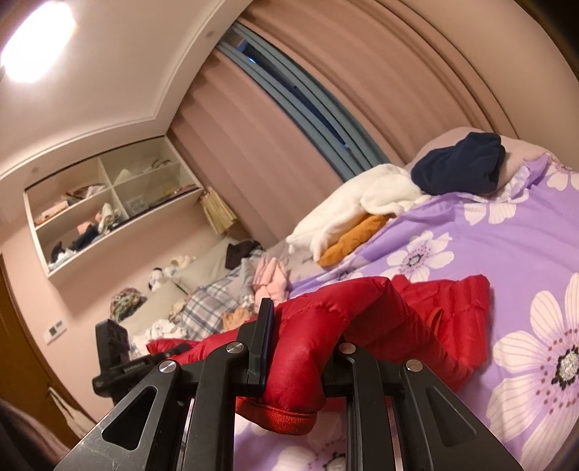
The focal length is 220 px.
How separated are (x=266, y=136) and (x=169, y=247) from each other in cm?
121.6

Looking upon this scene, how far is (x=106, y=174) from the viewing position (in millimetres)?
1298

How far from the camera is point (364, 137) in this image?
1236 mm

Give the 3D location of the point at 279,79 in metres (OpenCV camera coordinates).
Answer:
(-0.069, -1.221, 1.283)

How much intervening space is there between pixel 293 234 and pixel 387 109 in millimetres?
998

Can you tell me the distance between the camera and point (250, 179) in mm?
1775

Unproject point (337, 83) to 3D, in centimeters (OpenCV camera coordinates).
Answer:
(31.3, -105.7, 112.2)

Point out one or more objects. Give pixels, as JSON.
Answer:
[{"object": "red jacket", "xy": [415, 319]}]

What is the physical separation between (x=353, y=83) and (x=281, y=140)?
2.189 feet

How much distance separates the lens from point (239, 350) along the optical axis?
0.077 metres

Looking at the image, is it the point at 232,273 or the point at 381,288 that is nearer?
the point at 381,288

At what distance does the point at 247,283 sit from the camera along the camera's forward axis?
102.7 cm

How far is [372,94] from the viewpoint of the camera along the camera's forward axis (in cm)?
106.8

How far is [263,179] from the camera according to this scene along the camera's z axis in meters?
1.721

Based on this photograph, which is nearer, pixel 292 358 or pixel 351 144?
pixel 292 358

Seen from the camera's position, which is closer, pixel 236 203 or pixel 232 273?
pixel 232 273

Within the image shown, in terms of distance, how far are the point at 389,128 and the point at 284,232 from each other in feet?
3.827

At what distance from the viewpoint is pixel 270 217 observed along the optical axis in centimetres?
188.4
